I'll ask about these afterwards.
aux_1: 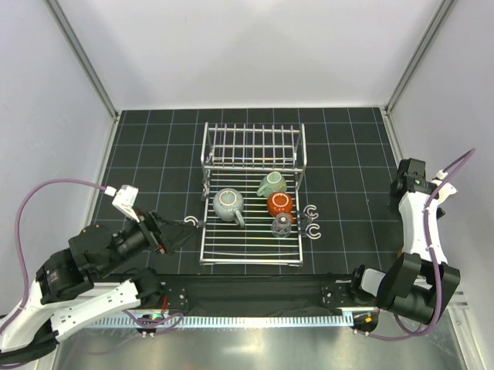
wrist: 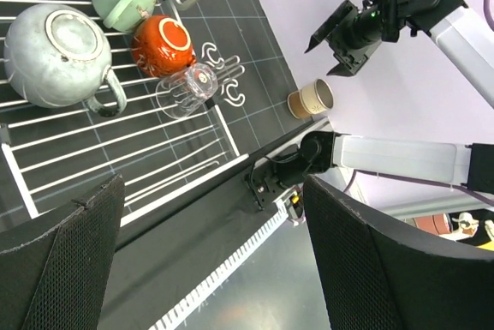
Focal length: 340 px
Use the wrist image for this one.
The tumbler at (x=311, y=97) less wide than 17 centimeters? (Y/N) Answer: Y
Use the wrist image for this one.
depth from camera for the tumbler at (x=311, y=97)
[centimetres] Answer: 74.8
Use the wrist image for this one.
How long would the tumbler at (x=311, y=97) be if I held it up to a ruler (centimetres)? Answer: 10.8
